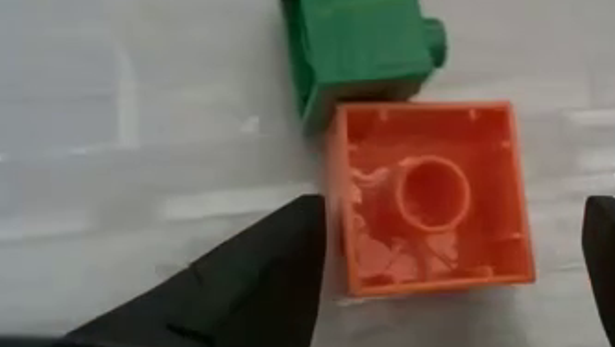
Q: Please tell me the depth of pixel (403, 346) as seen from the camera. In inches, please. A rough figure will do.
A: Approximately 5 in
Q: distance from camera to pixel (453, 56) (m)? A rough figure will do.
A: Approximately 0.14 m
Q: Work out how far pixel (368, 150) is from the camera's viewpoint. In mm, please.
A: Approximately 113 mm
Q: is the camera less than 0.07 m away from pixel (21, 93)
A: No
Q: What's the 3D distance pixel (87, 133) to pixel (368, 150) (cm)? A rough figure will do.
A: Approximately 6 cm
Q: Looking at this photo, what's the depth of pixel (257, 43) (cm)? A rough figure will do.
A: Approximately 13 cm
